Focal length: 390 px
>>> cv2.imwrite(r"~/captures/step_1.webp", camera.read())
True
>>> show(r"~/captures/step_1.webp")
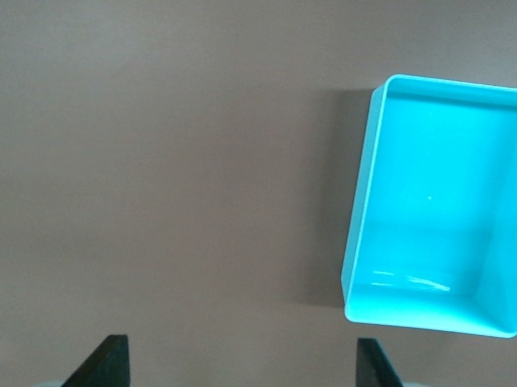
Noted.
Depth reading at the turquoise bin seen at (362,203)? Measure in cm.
50.2
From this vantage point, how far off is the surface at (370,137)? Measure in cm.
50.8
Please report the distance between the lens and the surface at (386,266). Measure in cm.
60.1
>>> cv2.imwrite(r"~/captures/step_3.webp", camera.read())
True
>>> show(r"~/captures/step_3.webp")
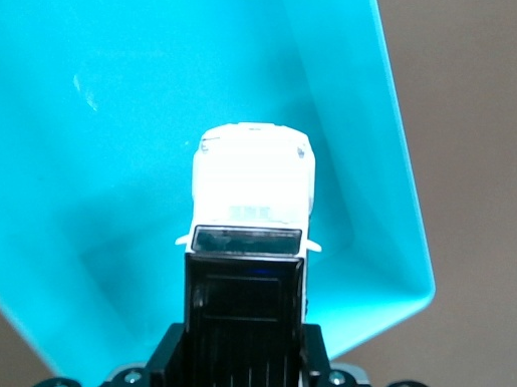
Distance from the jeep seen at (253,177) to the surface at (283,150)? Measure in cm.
1.6
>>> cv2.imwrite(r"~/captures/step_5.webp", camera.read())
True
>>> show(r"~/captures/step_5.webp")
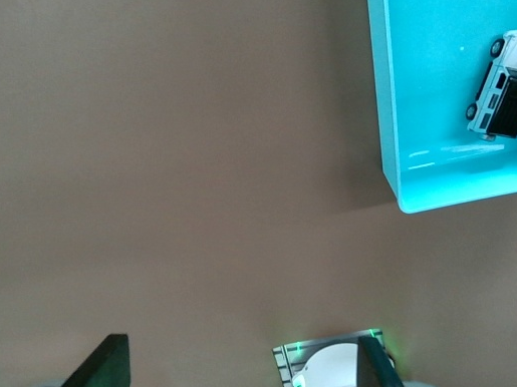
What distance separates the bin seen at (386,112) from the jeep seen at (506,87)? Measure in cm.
14.8
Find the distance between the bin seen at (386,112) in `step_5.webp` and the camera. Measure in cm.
45.0
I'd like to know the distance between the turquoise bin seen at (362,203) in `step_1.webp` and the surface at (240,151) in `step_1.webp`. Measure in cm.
19.1
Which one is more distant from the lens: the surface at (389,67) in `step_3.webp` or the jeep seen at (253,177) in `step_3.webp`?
surface at (389,67) in `step_3.webp`
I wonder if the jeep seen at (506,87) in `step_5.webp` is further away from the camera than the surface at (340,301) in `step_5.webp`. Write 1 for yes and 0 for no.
0
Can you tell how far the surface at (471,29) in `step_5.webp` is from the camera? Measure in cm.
47.3
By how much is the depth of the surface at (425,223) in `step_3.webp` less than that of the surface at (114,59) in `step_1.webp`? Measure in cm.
16.1
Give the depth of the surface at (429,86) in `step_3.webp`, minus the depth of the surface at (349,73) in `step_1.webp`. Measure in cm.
-19.7
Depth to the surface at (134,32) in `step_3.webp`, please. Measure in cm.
26.6
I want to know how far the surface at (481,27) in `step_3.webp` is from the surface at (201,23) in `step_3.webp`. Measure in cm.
24.8
